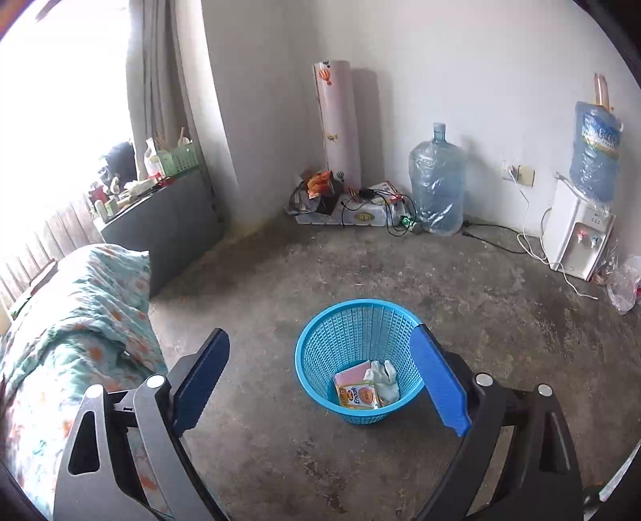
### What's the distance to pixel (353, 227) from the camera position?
Maybe 1168 mm.

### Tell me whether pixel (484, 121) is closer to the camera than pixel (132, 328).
no

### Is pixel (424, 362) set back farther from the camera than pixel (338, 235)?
no

